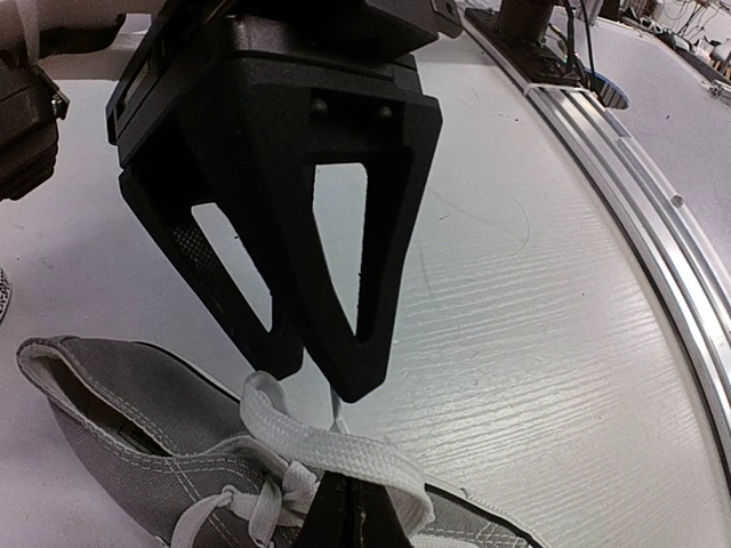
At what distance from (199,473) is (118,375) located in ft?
0.174

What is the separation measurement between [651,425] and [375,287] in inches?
8.01

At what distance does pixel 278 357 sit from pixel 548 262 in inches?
7.48

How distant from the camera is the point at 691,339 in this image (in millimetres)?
191

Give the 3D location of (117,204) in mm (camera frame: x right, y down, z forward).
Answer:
(-171, -45, 242)

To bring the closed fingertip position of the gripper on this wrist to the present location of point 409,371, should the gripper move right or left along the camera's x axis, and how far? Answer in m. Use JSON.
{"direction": "right", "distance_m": 0.027}

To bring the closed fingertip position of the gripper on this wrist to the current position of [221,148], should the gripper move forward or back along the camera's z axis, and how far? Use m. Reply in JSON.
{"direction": "back", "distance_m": 0.031}

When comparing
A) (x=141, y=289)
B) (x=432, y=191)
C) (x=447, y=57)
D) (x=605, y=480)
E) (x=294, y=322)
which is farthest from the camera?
(x=447, y=57)

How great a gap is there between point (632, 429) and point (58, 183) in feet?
1.455

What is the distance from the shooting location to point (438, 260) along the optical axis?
22.6 centimetres

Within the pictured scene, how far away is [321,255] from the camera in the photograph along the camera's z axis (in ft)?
0.254

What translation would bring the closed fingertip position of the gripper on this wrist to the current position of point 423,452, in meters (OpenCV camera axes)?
(0.031, 0.035, 0.072)

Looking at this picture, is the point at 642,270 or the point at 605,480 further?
the point at 642,270

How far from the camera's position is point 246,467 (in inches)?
4.24

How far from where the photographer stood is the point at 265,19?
2.20 inches

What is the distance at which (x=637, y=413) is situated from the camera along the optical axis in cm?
17.4

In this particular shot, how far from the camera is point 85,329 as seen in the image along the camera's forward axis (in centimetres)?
18.8

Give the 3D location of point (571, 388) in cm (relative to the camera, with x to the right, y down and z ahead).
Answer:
(11.8, 6.7, 18.4)

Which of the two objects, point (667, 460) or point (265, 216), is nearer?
point (265, 216)

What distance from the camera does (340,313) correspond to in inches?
3.38

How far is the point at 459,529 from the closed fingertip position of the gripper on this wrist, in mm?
64

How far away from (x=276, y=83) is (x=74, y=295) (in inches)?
8.72

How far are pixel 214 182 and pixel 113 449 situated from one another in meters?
0.106

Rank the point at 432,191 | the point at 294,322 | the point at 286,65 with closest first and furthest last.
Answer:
the point at 286,65
the point at 294,322
the point at 432,191

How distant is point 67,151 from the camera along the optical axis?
0.277m

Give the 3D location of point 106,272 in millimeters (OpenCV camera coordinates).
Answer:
(-156, 3, 210)

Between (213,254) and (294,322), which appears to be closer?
(294,322)
